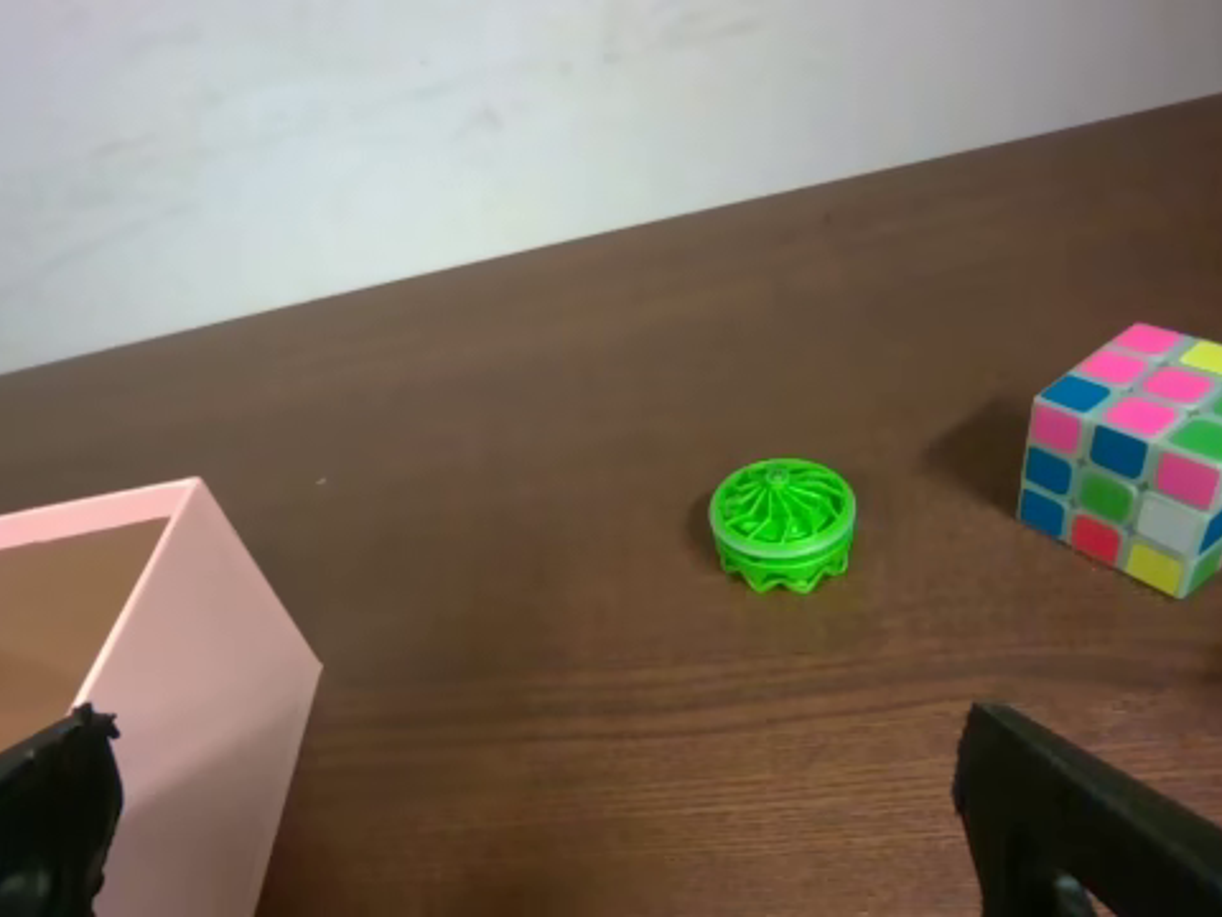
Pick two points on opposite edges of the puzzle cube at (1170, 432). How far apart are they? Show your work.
Real size ≈ 7.6 cm
Endpoints: (1118, 566), (1206, 343)
Size in pixels = √((1206 − 1118)² + (566 − 343)²) = 240 px
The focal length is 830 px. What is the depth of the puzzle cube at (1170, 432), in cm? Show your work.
Depth = focal length × real size / size in pixels = 830 × 7.6 / 240 = 26.3 cm
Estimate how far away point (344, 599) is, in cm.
36.3
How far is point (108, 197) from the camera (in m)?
0.62
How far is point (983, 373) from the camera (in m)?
0.37
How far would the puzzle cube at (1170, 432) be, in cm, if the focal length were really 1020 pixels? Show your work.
Depth = focal length × real size / size in pixels = 1020 × 7.6 / 240 = 32.3 cm
